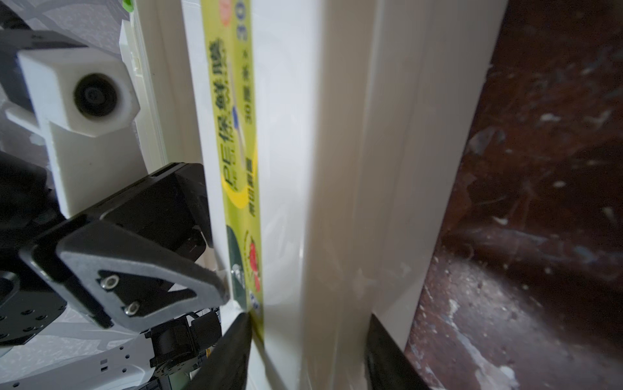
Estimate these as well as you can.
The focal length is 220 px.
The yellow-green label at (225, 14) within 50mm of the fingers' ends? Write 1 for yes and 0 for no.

0

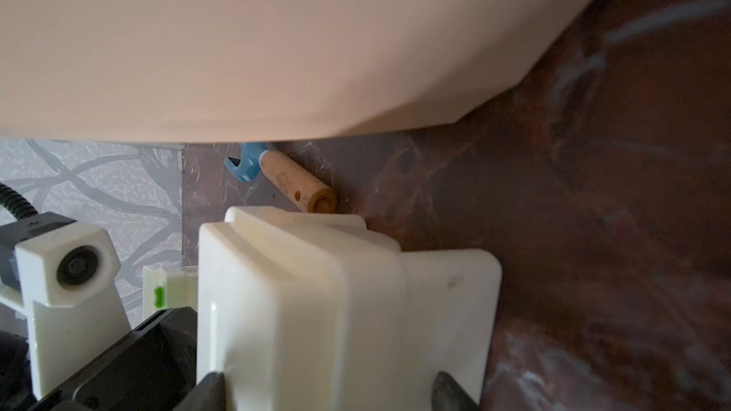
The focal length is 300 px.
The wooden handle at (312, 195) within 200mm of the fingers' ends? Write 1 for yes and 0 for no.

1

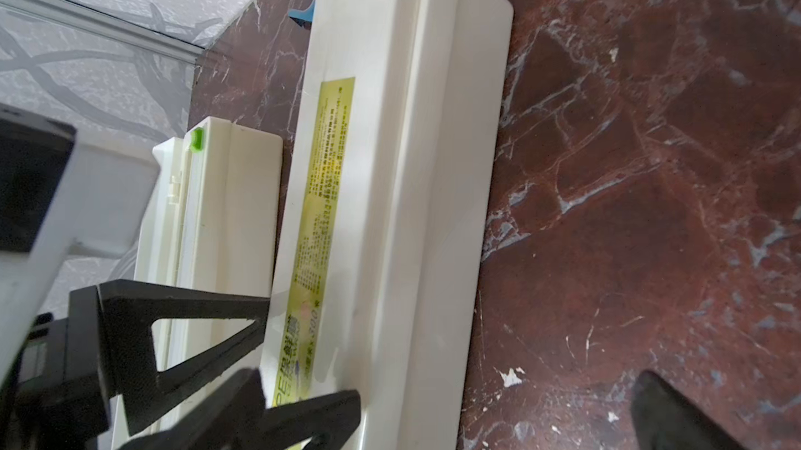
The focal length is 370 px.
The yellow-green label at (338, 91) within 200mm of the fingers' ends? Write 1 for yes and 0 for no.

1

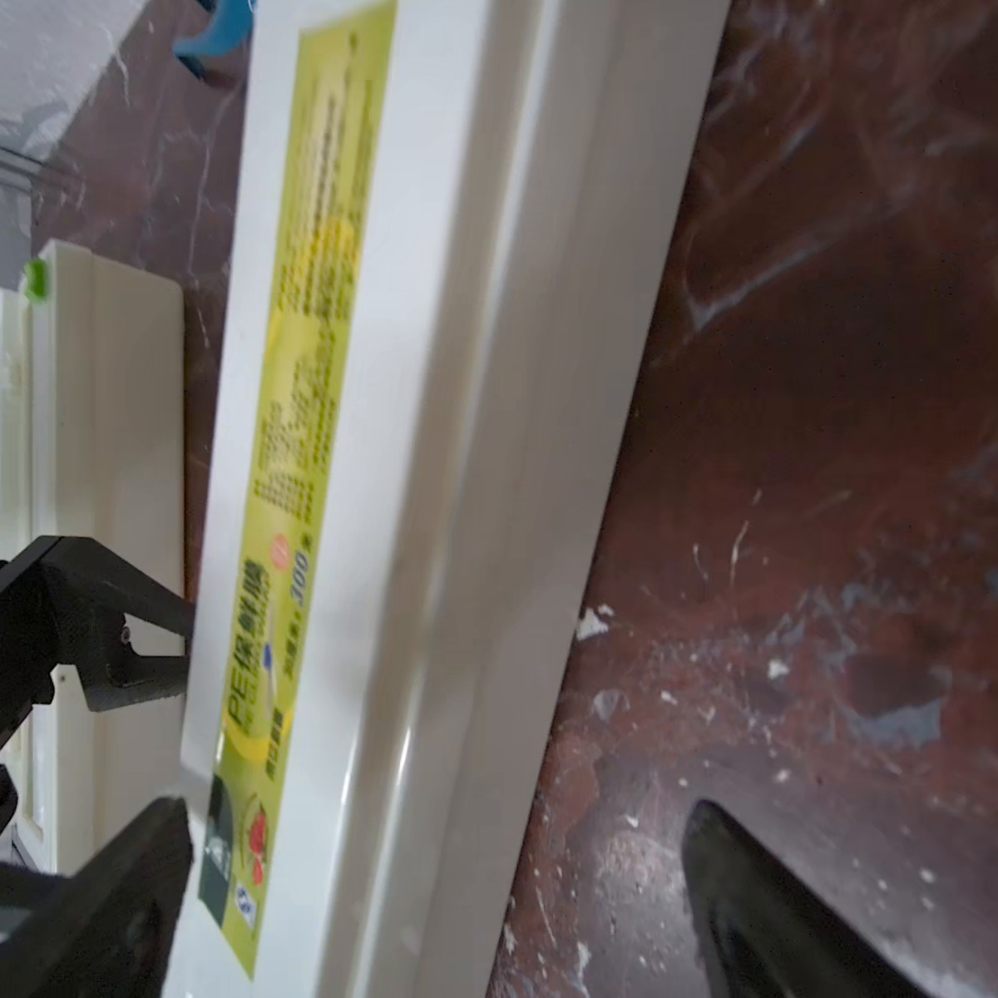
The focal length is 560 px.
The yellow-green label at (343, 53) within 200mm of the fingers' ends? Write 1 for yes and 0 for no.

1

